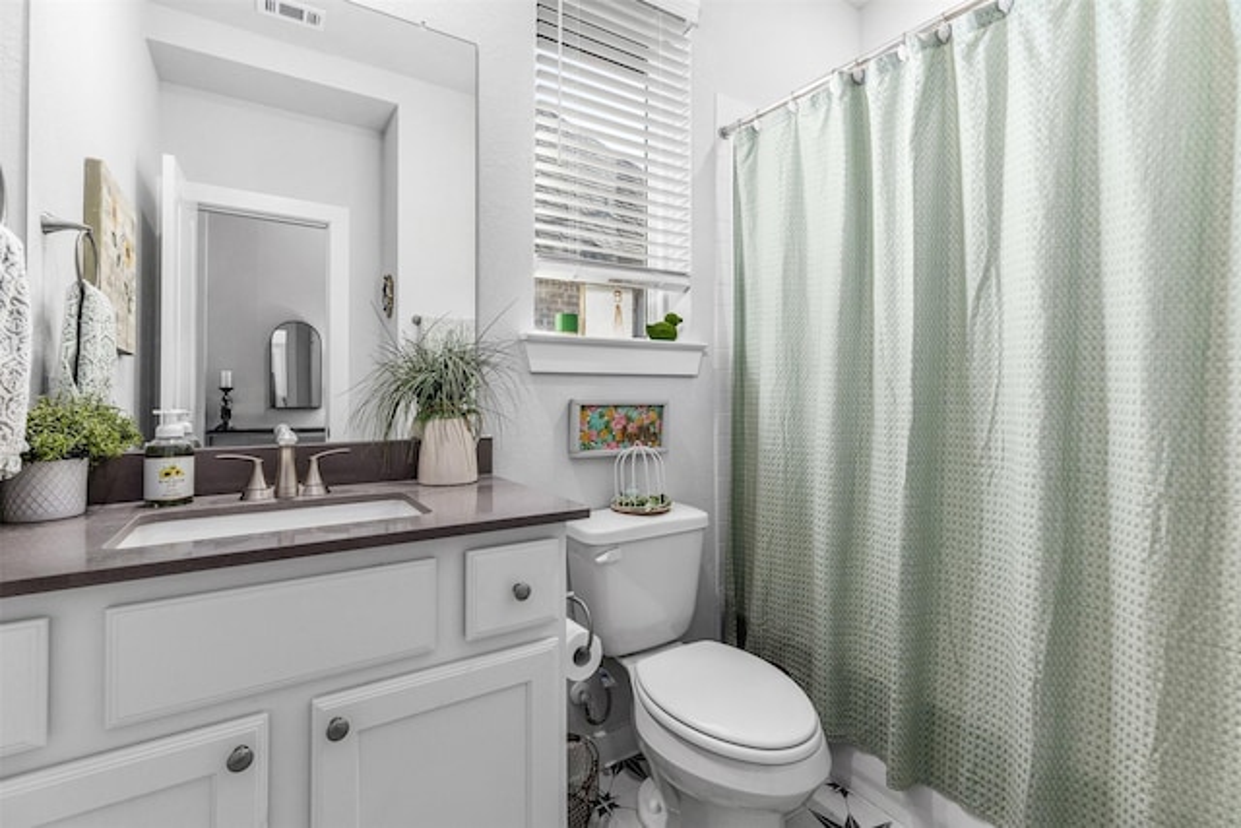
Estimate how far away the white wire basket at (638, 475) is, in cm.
187.6
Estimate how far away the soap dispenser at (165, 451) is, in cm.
116.7
